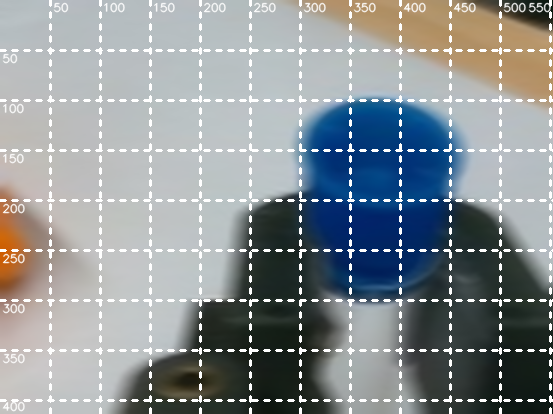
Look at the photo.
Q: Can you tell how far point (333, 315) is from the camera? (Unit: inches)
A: 3.1in
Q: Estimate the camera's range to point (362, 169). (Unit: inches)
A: 3.0in
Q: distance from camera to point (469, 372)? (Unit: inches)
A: 3.0in
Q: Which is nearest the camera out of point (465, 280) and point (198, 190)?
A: point (465, 280)
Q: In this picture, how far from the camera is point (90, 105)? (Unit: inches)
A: 16.9in
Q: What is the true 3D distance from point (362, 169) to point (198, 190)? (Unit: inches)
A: 11.6in
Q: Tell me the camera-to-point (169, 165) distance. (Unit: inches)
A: 15.1in
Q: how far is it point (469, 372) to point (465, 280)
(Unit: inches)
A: 0.4in
